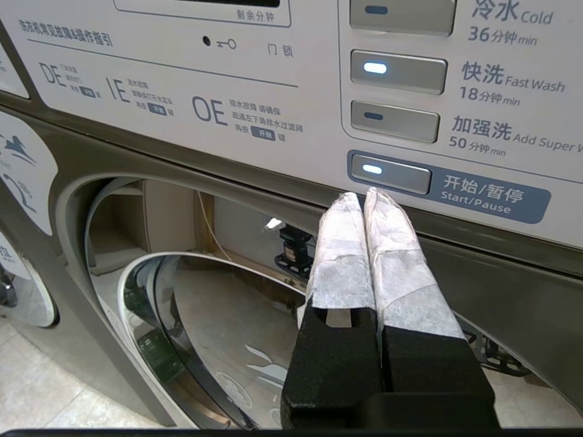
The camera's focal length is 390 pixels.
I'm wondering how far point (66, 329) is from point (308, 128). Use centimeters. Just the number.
80.4
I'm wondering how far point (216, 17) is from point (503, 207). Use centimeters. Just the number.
12.3
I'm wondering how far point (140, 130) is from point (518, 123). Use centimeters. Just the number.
17.5
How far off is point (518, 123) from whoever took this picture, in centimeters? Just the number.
11.1
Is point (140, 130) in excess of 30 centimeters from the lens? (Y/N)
N
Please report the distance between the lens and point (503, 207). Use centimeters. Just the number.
12.9
